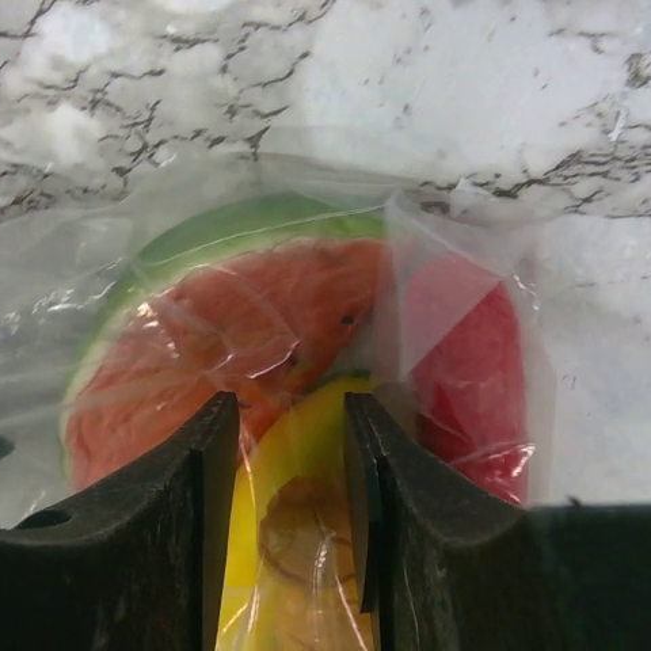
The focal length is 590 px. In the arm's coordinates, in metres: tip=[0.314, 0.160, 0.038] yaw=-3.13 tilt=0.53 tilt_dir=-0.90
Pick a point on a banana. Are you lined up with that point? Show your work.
Banana: at (303, 461)
Spot straight below the gripper: (296, 395)
Error right in the picture ≈ 0.005 m
Error up in the picture ≈ -0.013 m
Picture right, in the arm's axes = (cos(yaw), sin(yaw)) = (cos(-3.13), sin(-3.13)) = (-1.000, -0.012)
Picture up, in the arm's axes = (-sin(yaw), cos(yaw)) = (0.012, -1.000)
Move = error right * picture right + error up * picture up = 0.005 * (-1.000, -0.012) + (-0.013) * (0.012, -1.000) = (-0.005, 0.013) m
Target = tip + move = (0.314, 0.160) + (-0.005, 0.013) = (0.309, 0.173) m
Distance to move = sqrt((-0.005)^2 + 0.013^2) = 0.014 m
Lined up (within 0.02 m)? 0.014 < 0.02, so yes
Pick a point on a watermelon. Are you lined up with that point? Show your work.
Watermelon: at (214, 339)
Spot straight below the gripper: (296, 395)
Error right in the picture ≈ -0.023 m
Error up in the picture ≈ 0.012 m
Picture right, in the arm's axes = (cos(yaw), sin(yaw)) = (cos(-3.13), sin(-3.13)) = (-1.000, -0.012)
Picture up, in the arm's axes = (-sin(yaw), cos(yaw)) = (0.012, -1.000)
Move = error right * picture right + error up * picture up = -0.023 * (-1.000, -0.012) + 0.012 * (0.012, -1.000) = (0.023, -0.012) m
Target = tip + move = (0.314, 0.160) + (0.023, -0.012) = (0.337, 0.148) m
Distance to move = sqrt(0.023^2 + (-0.012)^2) = 0.026 m
Lined up (within 0.02 m)? 0.026 >= 0.02, so no
